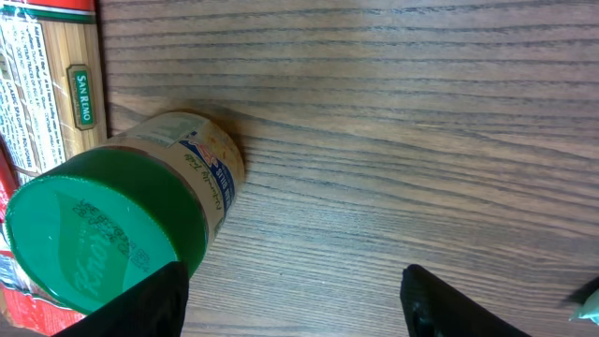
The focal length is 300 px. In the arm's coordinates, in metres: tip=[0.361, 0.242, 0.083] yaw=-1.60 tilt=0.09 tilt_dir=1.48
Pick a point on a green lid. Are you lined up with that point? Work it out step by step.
Green lid: at (105, 218)
Spot straight below the gripper: (311, 165)
Error right in the picture ≈ -0.064 m
Error up in the picture ≈ 0.014 m, after correcting for the viewing angle (in raw pixels, the point is below the landing spot)
Picture right, in the arm's axes = (cos(yaw), sin(yaw)) = (cos(-1.60), sin(-1.60)) = (-0.029, -1.000)
Picture up, in the arm's axes = (-sin(yaw), cos(yaw)) = (1.000, -0.029)
Move = error right × picture right + error up × picture up = -0.064 × (-0.029, -1.000) + 0.014 × (1.000, -0.029) = (0.016, 0.064) m
Target = tip + move = (0.361, 0.242) + (0.016, 0.064) = (0.377, 0.306) m
Length of the move = √(0.016² + 0.064²) = 0.066 m
Lined up (within 0.02 m)? 0.066 ≥ 0.02, so no
